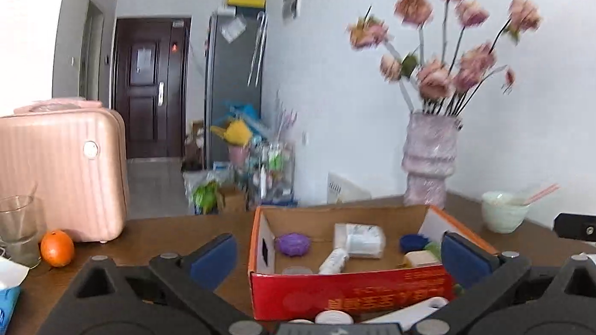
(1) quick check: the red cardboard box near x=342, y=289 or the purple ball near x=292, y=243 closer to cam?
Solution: red cardboard box
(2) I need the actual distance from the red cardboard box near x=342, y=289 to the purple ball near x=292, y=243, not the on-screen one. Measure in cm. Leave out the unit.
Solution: 18.6
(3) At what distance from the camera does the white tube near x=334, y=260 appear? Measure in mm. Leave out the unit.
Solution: 454
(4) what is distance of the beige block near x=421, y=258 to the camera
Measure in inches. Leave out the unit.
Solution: 18.0
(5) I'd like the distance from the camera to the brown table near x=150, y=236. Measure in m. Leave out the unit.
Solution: 0.512
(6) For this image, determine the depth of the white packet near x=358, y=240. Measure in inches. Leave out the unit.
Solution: 19.9
